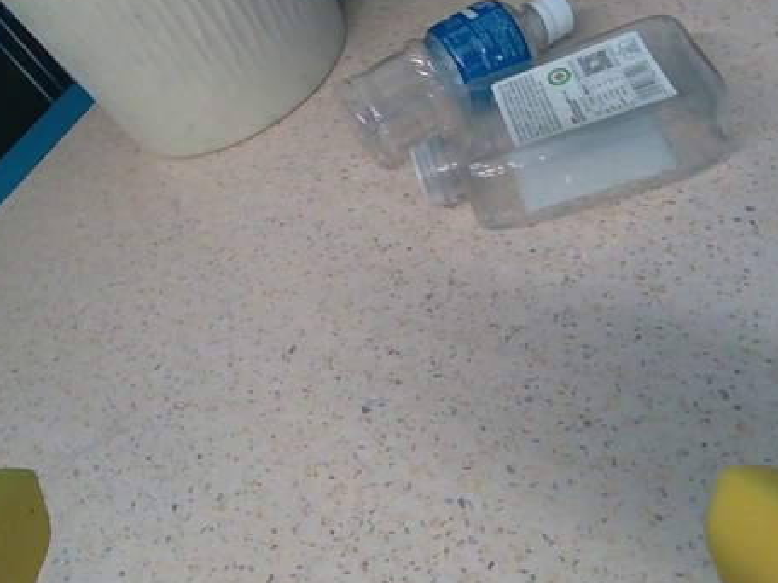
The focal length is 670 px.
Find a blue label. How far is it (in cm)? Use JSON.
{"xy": [481, 34], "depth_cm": 40.8}
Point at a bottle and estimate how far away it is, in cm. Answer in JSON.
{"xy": [609, 120], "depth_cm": 33.5}
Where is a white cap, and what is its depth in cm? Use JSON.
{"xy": [553, 7], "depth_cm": 42.3}
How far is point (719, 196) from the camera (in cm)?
34.8
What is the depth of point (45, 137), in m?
0.68
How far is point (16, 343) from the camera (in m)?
0.49
